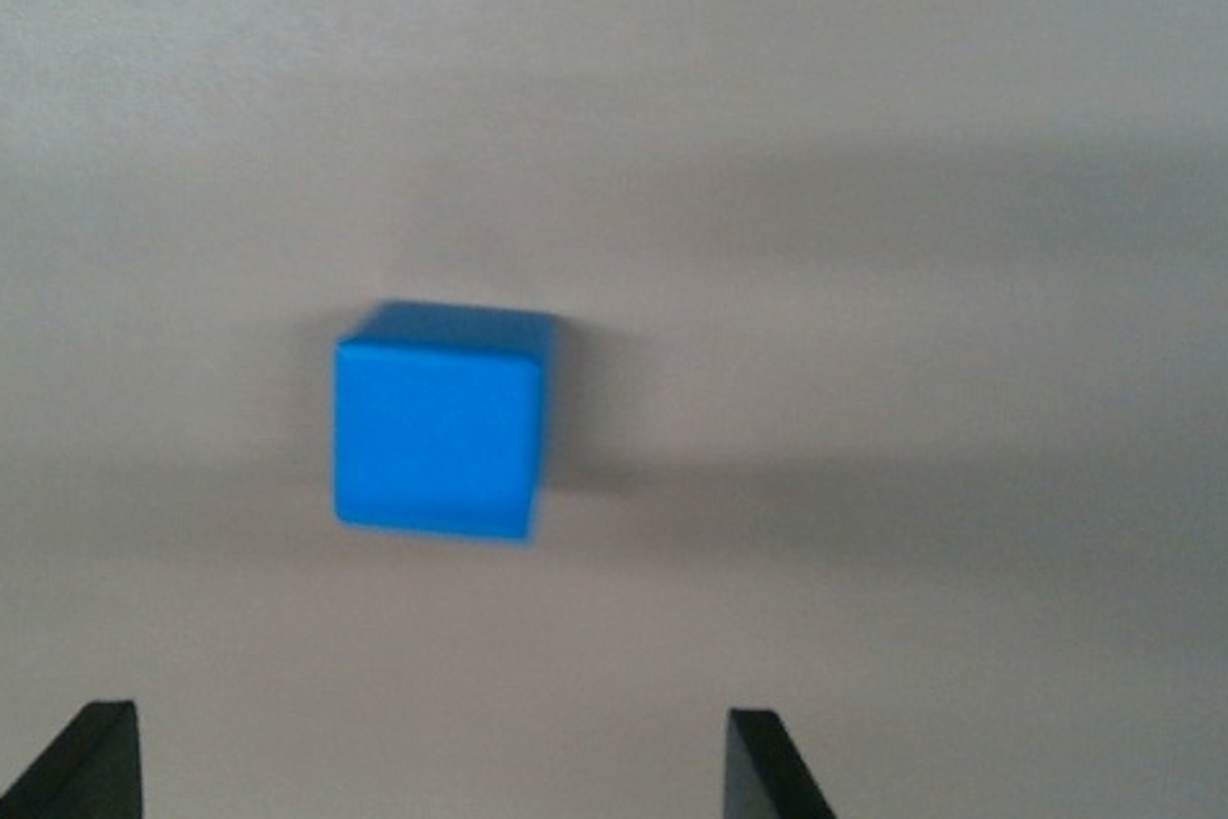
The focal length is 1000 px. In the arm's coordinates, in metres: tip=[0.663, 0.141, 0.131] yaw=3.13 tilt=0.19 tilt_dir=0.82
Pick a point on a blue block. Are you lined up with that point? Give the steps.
Blue block: at (441, 385)
Spot straight below the gripper: (503, 532)
Offset right in the picture ≈ -0.014 m
Offset up in the picture ≈ 0.037 m
Picture right, in the arm's axes = (cos(yaw), sin(yaw)) = (cos(3.13), sin(3.13)) = (-1.000, 0.012)
Picture up, in the arm's axes = (-sin(yaw), cos(yaw)) = (-0.012, -1.000)
Move = offset right · picture right + offset up · picture up = -0.014 · (-1.000, 0.012) + 0.037 · (-0.012, -1.000) = (0.014, -0.037) m
Goal = tip + move = (0.663, 0.141) + (0.014, -0.037) = (0.677, 0.104) m
Length of the move = √(0.014² + (-0.037)²) = 0.040 m
Lined up (within 0.02 m)? 0.040 ≥ 0.02, so no
